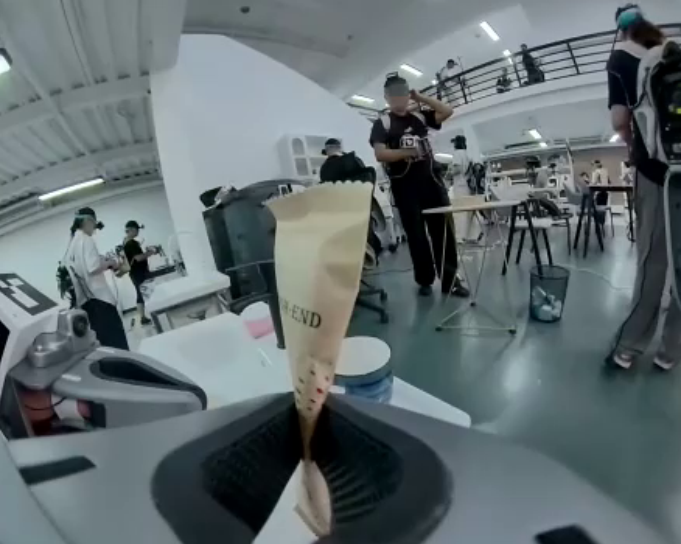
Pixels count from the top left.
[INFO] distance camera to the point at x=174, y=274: 204 cm.
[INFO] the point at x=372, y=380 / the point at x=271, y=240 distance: 154 cm.
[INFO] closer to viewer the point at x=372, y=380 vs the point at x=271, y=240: The point at x=372, y=380.
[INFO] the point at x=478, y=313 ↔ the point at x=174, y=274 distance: 262 cm.
